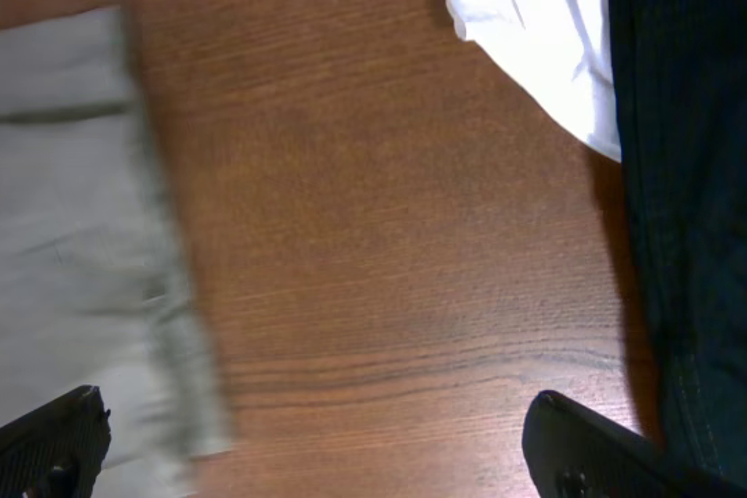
Suppose you drive the end effector forward by 100 millimetres. Would you still come up short of the white garment at [542, 39]?
A: No
B: Yes
Answer: B
How big a vertical shift, in the gripper's own frame, aims the gripper at the white garment at [542, 39]?
A: up by 73 millimetres
B: down by 73 millimetres
Answer: A
sideways move needed to align with the white garment at [542, 39]?
A: left by 115 millimetres
B: right by 115 millimetres
Answer: B
